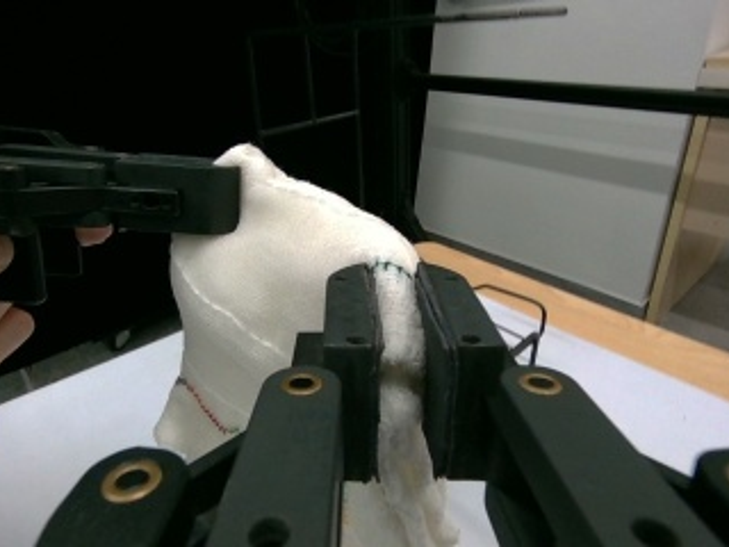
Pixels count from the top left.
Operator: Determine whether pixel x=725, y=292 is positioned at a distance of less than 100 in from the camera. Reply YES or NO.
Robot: YES.
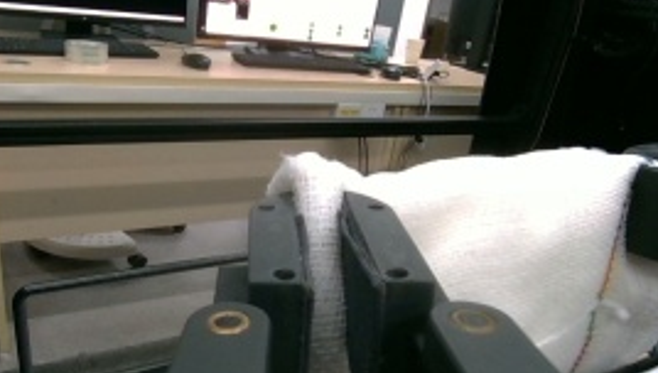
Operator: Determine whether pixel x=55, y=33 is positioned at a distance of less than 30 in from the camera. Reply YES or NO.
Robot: NO.
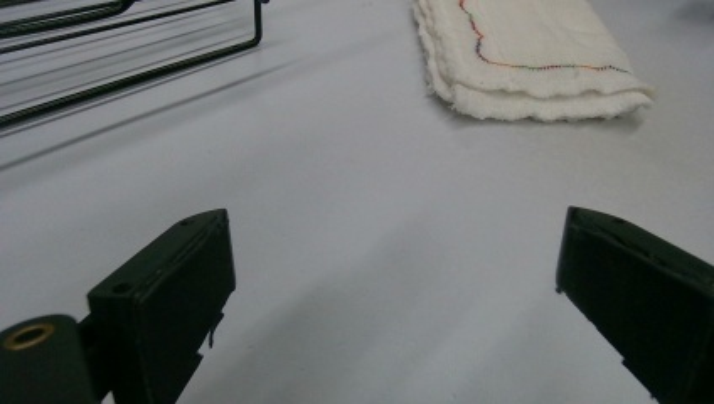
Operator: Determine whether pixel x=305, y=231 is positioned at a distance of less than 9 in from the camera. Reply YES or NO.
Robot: YES.
